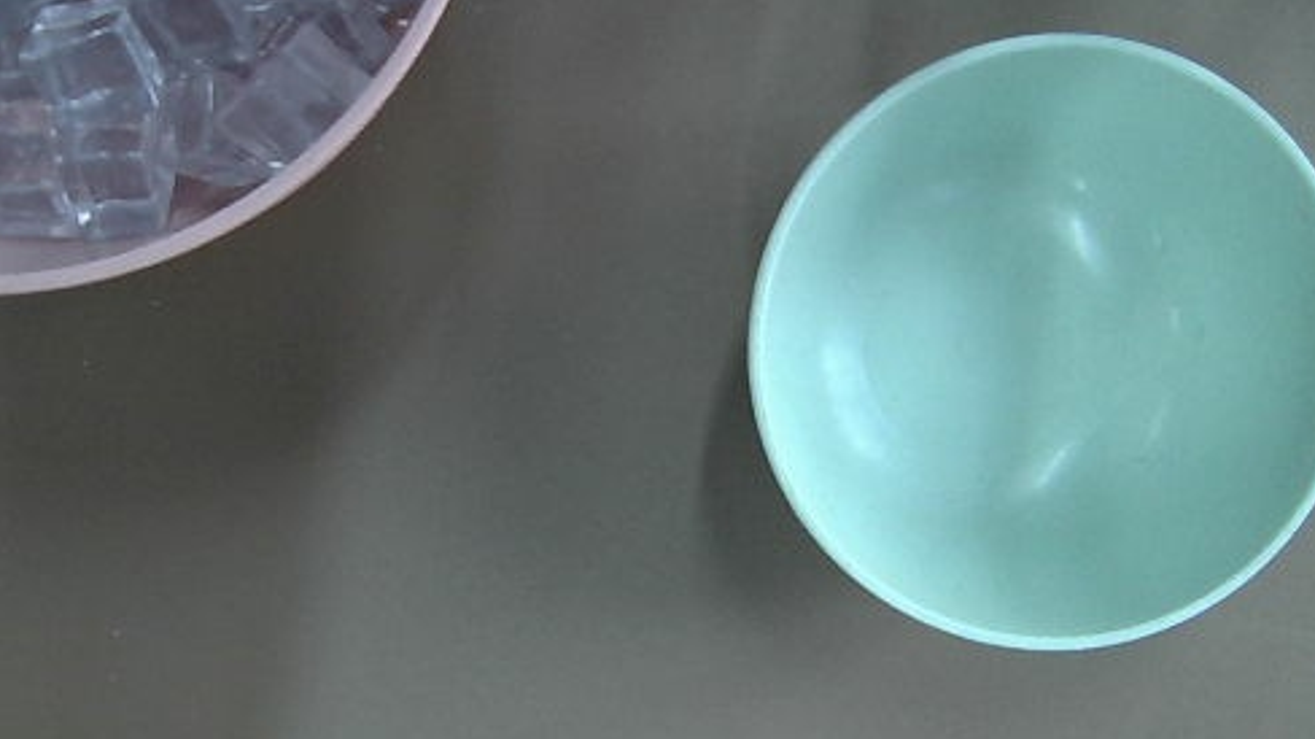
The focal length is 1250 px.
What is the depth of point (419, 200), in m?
0.327
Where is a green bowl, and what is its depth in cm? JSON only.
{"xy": [1057, 330], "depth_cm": 32.3}
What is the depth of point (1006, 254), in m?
0.323
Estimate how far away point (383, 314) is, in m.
0.329
